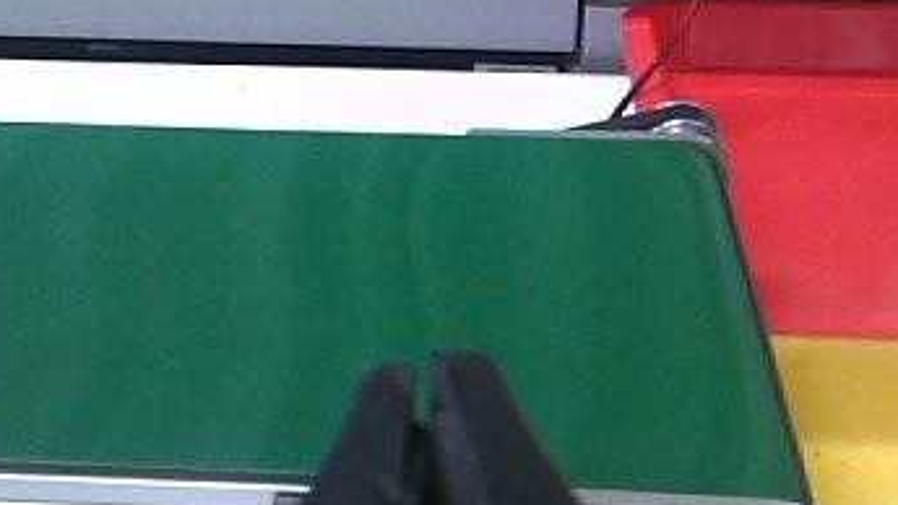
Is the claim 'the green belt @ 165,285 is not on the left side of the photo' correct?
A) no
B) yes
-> A)
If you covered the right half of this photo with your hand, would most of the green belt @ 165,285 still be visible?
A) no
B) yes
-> B)
